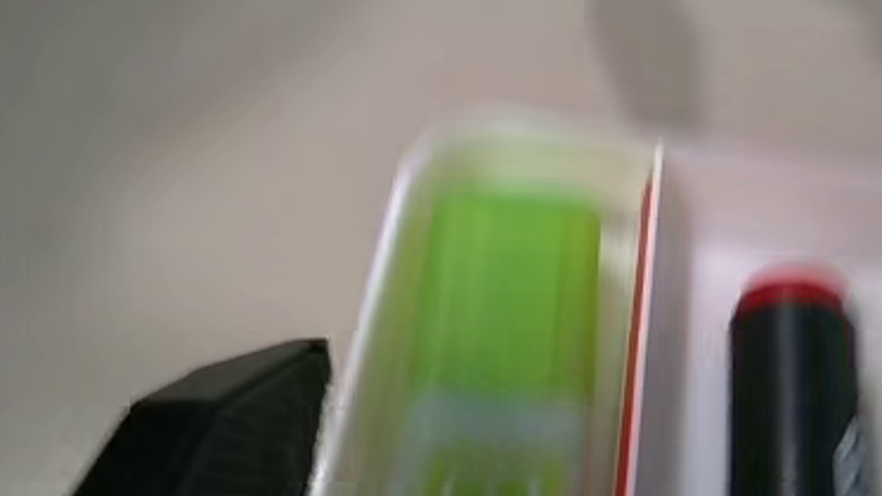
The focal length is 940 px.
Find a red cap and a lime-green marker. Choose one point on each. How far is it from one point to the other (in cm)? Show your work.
Red cap: at (781, 286), depth ≈ 14.4 cm
Lime-green marker: at (502, 369), depth ≈ 13.3 cm
Gap in the image plane ≈ 4.4 cm
Depth gap = 14.4 − 13.3 = 1.1 cm
Distance = √(gap in the image plane² + depth gap²) = √(4.4² + 1.1²) = 4.5 cm
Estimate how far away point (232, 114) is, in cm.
16.5
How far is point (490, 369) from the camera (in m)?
0.132
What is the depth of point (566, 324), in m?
0.136
